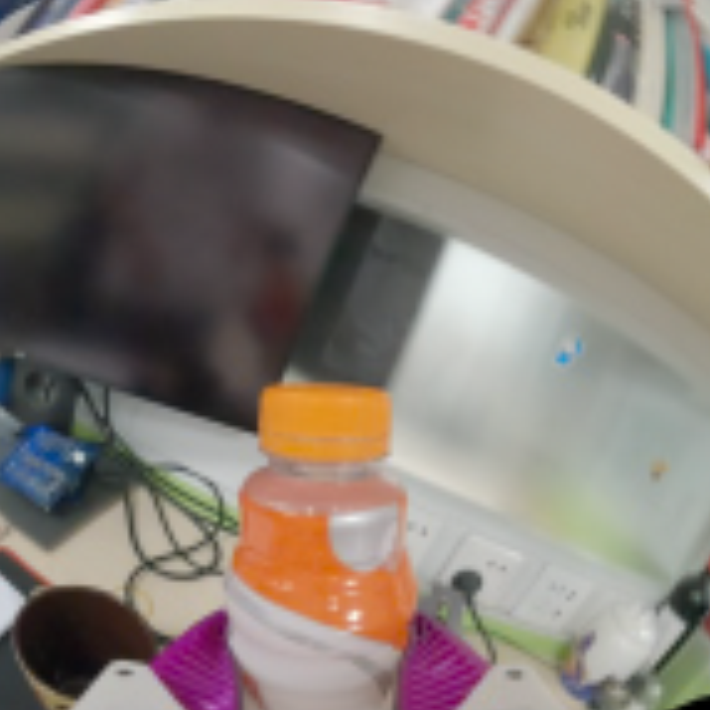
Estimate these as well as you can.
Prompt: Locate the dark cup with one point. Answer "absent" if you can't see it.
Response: (x=76, y=638)

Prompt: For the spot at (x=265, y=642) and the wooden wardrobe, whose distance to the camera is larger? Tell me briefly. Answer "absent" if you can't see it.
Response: absent

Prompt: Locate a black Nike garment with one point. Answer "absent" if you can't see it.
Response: absent

